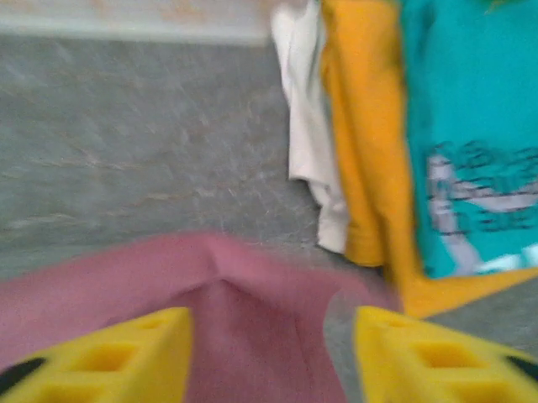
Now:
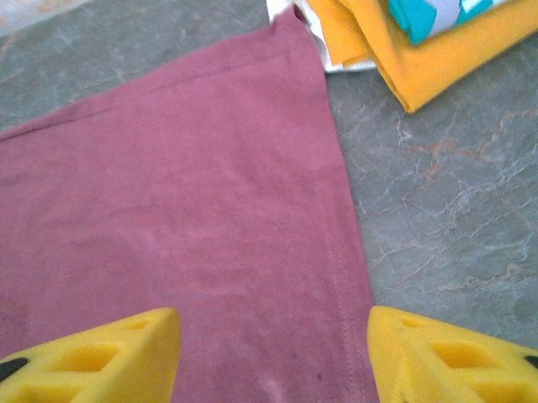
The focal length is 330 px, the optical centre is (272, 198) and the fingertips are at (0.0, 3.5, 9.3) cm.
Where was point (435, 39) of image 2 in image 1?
[446, 277]
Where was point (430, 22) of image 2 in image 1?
[451, 272]
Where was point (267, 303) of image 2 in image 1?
out of view
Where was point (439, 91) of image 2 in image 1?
[435, 311]
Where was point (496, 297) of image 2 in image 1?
out of view
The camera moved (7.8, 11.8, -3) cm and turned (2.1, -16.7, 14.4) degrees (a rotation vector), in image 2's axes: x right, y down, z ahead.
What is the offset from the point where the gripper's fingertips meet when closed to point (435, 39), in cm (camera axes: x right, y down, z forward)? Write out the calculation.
Match in image 1: (446, 277)
Lens distortion: small
Corrected for the turn = (446, 277) rotated by (-2.1, 16.7, -14.4) degrees = (620, 239)
Shift in y = 239 - 39 = 200 px
Pixels from centre = 239 - 198 = 41 px
Depth = (focal length · move down - pixels from centre · move ahead) / shift = (330 · 11.8 - 41 · (-3)) / 200 = (3894 - (-123)) / 200 = 4017 / 200 = 20.1 cm
Right of the camera ≈ 10.1 cm
Down from the camera ≈ -9.9 cm
From the fingertips = (right, down, depth) - fingertips = (10.1, -9.9, 20.1) - (0.0, 3.5, 9.3) = (10.1, -13.4, 10.8) cm
Between the fingers? no
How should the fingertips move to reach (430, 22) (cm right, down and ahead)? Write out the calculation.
Match in image 1: (451, 272)
Lens distortion: small
Corrected for the turn = (451, 272) rotated by (-2.1, 16.7, -14.4) degrees = (625, 232)
Shift in y = 232 - 22 = 210 px
Pixels from centre = 232 - 198 = 34 px
Depth = (focal length · move down - pixels from centre · move ahead) / shift = (330 · 11.8 - 34 · (-3)) / 210 = (3894 - (-102)) / 210 = 3996 / 210 = 19.0 cm
Right of the camera ≈ 9.2 cm
Down from the camera ≈ -10.3 cm
From the fingertips = (right, down, depth) - fingertips = (9.2, -10.3, 19.0) - (0.0, 3.5, 9.3) = (9.2, -13.8, 9.7) cm
Between the fingers? no
